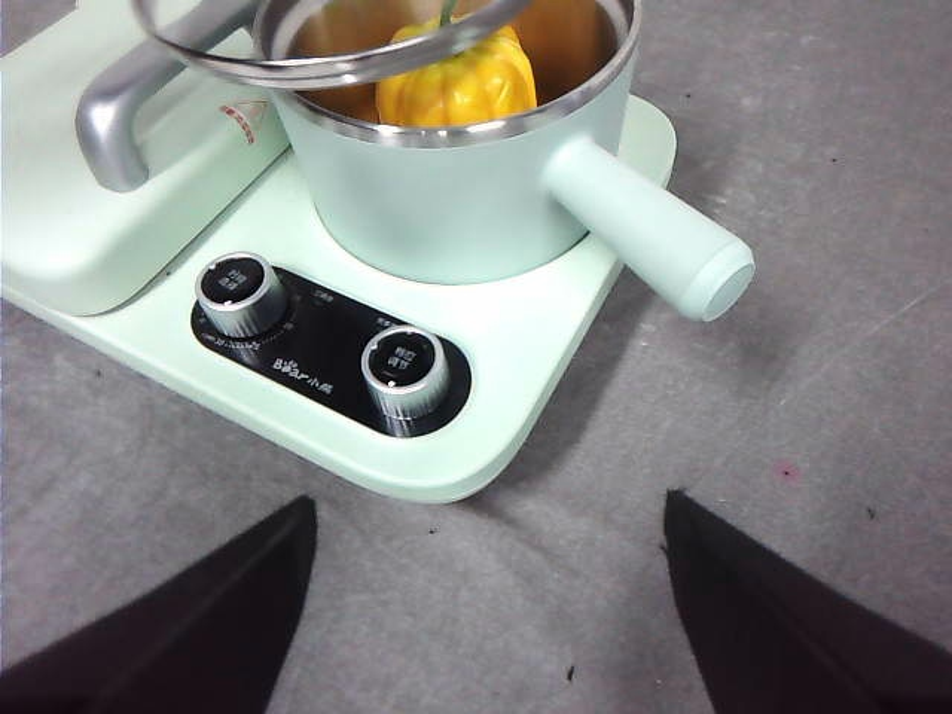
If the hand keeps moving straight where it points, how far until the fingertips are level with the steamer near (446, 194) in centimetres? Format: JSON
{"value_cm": 15.9}
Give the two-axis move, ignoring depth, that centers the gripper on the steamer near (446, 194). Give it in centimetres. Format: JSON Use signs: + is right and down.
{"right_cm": -1.6, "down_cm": -3.6}
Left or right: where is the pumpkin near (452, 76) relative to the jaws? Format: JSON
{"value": "left"}
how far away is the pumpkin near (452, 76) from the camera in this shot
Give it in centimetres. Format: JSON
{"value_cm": 30.6}
